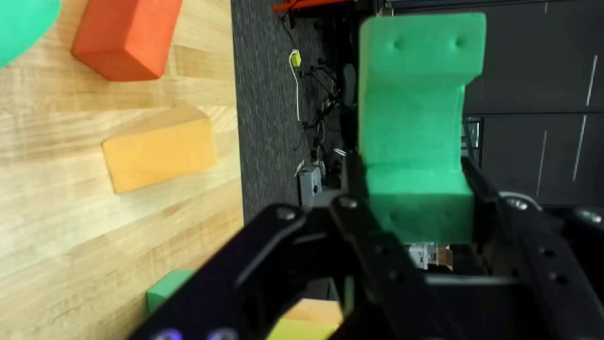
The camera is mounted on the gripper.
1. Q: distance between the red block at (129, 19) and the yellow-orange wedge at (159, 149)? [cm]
The distance is about 8.7 centimeters.
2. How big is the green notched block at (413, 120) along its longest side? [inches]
Approximately 3.1 inches.
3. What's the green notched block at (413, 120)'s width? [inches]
1.5 inches
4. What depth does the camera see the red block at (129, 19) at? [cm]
It's about 23.7 centimeters away.
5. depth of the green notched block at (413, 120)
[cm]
The green notched block at (413, 120) sits about 15.2 centimeters away.
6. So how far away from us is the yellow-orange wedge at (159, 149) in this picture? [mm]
Its depth is about 279 millimeters.
